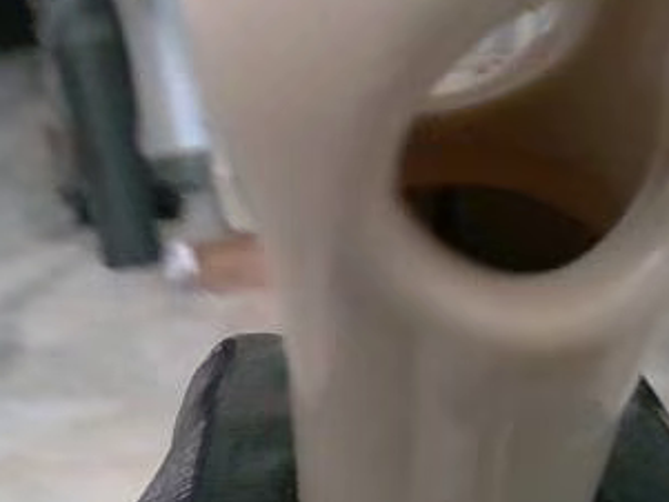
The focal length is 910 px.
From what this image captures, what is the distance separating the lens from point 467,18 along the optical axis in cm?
5.1

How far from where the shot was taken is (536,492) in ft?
0.188

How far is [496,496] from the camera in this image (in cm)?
5.6

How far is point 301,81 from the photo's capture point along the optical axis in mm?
52

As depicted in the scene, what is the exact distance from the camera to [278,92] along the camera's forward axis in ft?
0.173

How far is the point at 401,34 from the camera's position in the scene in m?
0.050

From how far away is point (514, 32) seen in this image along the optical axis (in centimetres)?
5.7

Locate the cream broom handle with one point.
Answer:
(445, 456)
